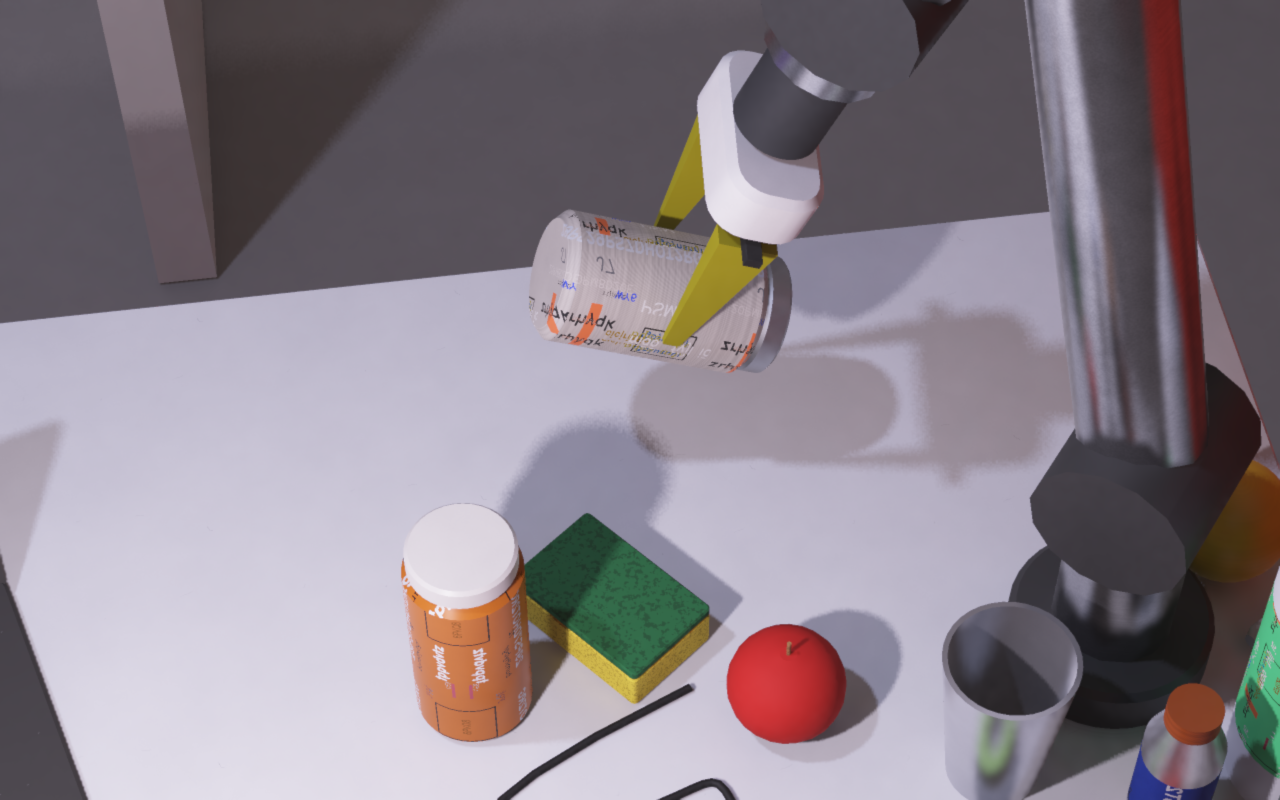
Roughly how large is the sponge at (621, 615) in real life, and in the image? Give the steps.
True size ~ 10.4 cm
Endpoints: (541, 550), (680, 663)
Size in pixels = sqrt((680 - 541)**2 + (663 - 550)**2) = 179 px
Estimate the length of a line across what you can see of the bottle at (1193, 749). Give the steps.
True size ~ 4.3 cm
Endpoints: (1143, 736), (1224, 758)
Size in pixels = sqrt((1224 - 1143)**2 + (758 - 736)**2) = 84 px
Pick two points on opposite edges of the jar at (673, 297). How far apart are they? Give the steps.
True size ~ 15.0 cm
Endpoints: (532, 269), (788, 321)
Size in pixels = sqrt((788 - 532)**2 + (321 - 269)**2) = 261 px
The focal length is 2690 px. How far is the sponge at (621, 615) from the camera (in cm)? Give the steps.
Depth = focal length * true size / size in pixels = 2690 * 10.4 / 179 = 156.3 cm
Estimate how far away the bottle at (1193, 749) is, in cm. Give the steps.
Depth = focal length * true size / size in pixels = 2690 * 4.3 / 84 = 137.7 cm
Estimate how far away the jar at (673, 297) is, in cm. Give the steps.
Depth = focal length * true size / size in pixels = 2690 * 15.0 / 261 = 154.6 cm
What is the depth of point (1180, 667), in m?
1.503
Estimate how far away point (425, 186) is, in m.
2.717
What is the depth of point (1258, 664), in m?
1.422
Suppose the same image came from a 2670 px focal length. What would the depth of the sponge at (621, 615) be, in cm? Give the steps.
Depth = focal length * true size / size in pixels = 2670 * 10.4 / 179 = 155.1 cm
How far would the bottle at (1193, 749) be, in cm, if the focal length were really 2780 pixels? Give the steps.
Depth = focal length * true size / size in pixels = 2780 * 4.3 / 84 = 142.3 cm
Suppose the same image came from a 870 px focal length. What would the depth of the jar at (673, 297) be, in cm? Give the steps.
Depth = focal length * true size / size in pixels = 870 * 15.0 / 261 = 50.0 cm
